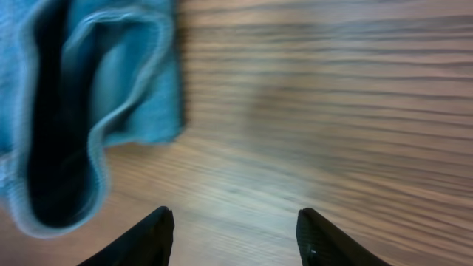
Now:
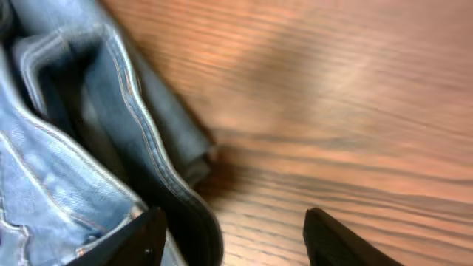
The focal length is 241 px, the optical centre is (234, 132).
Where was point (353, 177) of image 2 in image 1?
[300, 15]
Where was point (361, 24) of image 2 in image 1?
out of view
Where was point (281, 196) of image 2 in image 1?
[243, 46]
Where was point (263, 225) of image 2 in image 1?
[232, 76]
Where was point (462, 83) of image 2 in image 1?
out of view
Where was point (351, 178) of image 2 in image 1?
[298, 16]
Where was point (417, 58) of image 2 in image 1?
out of view
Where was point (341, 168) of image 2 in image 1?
[289, 9]
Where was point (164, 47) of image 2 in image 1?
out of view
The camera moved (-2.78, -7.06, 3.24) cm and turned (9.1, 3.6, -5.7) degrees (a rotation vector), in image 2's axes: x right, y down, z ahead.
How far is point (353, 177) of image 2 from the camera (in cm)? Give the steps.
Same point in image 1: (300, 15)
Lens distortion: small
With the camera's turn undone = (300, 15) rotated by (-9.1, -3.6, 5.7) degrees = (289, 66)
Shift in y = 66 - 177 = -111 px
Pixels from centre = 66 - 132 = -66 px
Depth = (focal length * move down - pixels from centre * move ahead) / shift = (241 * (-7.06) - (-66) * 3.24) / (-111) = (-1701.46 - (-213.84)) / (-111) = -1487.62 / (-111) = 13.4 cm
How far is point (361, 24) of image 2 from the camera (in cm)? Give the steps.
Same point in image 1: out of view, so can't triangulate
Depth by eye ~ 12.1 cm
